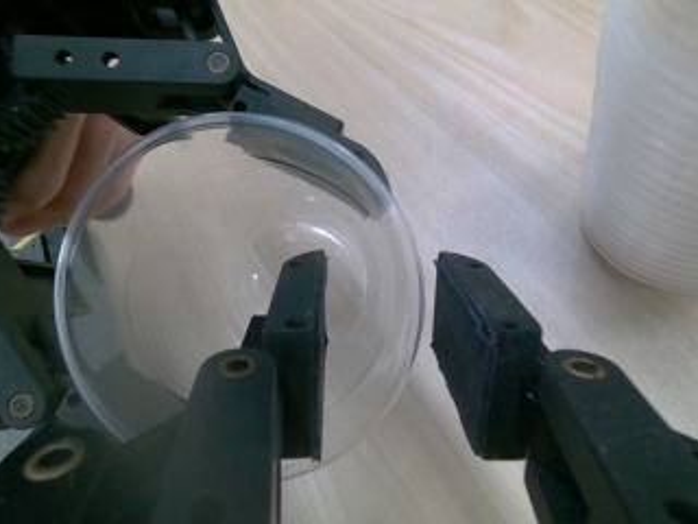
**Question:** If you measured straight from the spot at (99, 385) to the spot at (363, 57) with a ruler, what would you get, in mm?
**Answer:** 221mm

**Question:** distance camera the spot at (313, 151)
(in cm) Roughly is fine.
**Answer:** 10cm

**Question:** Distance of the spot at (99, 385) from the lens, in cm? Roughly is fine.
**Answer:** 10cm

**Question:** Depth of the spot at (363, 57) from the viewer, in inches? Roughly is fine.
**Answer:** 10in

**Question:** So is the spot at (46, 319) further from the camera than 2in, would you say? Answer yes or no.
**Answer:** yes

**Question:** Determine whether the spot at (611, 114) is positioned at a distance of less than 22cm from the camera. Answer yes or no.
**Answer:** yes

